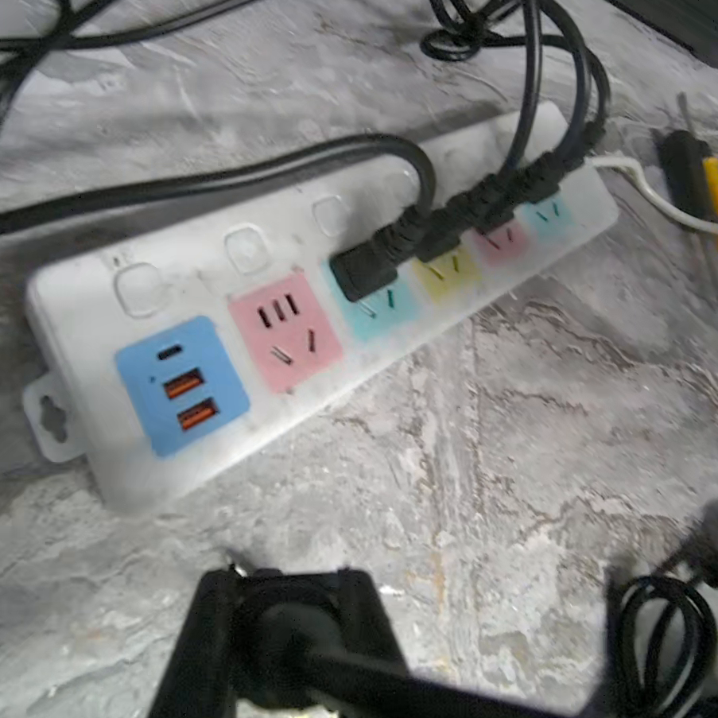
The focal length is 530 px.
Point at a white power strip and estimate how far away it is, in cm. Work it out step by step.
Pixel: (200, 333)
Edges: (282, 189), (348, 391)
Span in the image = √((348 − 282)² + (391 − 189)²) = 213 px
True span ≈ 7.6 cm
Distance from the camera = focal length × true span / span in the image = 530 × 7.6 / 213 = 18.9 cm
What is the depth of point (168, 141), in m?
0.230
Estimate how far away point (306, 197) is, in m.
0.213
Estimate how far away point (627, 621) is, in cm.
23.9
